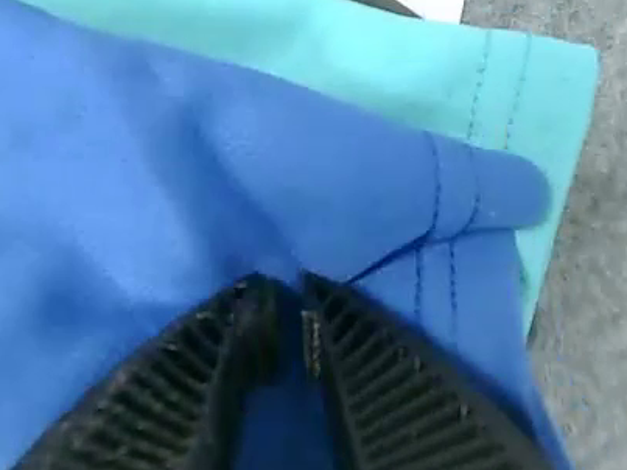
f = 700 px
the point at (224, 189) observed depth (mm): 131
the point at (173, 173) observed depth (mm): 129
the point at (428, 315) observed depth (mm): 129
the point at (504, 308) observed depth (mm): 128
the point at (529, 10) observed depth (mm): 196
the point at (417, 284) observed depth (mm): 134
